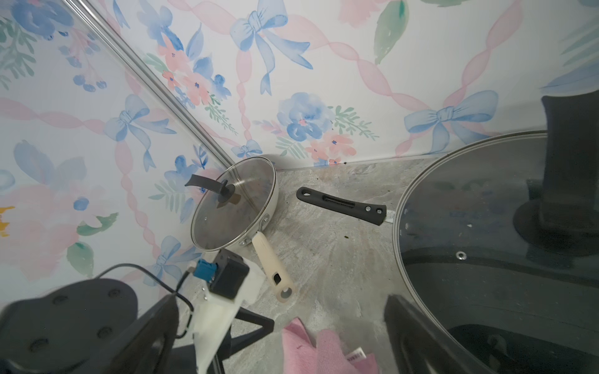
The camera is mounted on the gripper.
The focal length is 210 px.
To bring the black handle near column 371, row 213 and the gripper together by moving only the black handle, which way should it go in the camera view: left or right?
Answer: left
If the gripper swept sideways toward the black handle, which of its sides, right or left, would the gripper reach last, as seen from the camera?
Answer: right
